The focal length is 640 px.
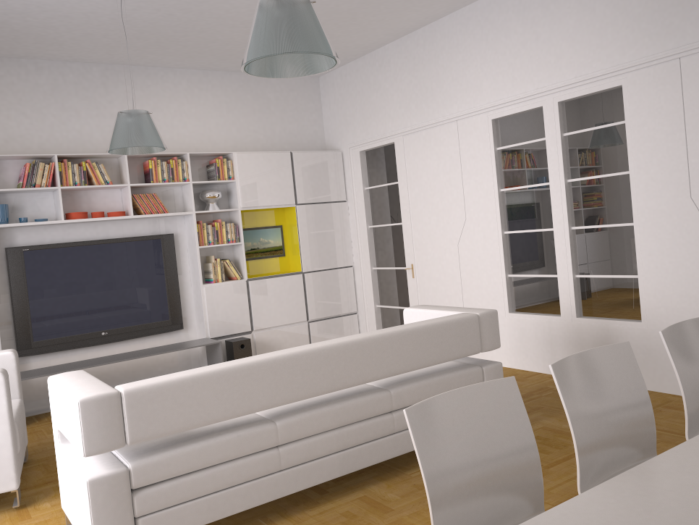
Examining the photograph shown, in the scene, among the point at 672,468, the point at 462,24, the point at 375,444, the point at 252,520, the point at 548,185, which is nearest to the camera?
the point at 672,468

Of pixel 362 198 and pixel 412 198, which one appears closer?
pixel 412 198

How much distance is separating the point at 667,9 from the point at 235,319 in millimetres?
5136

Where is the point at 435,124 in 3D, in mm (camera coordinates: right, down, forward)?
(898, -1428, 6625)

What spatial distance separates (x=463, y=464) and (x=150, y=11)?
16.2ft

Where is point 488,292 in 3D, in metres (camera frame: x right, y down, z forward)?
(1.36, 0.30, 6.30)

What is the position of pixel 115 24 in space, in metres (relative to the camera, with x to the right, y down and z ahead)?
(-2.10, -2.13, 5.73)

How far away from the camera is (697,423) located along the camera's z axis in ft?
8.81

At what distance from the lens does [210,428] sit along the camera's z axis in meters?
3.31

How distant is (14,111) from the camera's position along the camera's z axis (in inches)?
253

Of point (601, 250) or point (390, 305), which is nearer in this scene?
point (601, 250)

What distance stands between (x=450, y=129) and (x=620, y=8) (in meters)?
2.04

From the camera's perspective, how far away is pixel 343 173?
26.7ft

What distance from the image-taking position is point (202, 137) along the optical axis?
751cm

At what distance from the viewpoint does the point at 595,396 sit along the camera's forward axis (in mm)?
2356

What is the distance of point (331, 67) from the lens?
10.1 feet

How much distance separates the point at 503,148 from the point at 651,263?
1.78 meters

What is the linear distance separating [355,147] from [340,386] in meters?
4.80

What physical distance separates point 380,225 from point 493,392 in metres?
5.64

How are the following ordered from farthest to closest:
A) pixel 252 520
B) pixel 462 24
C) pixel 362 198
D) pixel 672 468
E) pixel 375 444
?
pixel 362 198 → pixel 462 24 → pixel 375 444 → pixel 252 520 → pixel 672 468

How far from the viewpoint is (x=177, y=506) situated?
305cm

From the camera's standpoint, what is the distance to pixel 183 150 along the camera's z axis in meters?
7.38

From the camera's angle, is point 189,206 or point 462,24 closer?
point 462,24
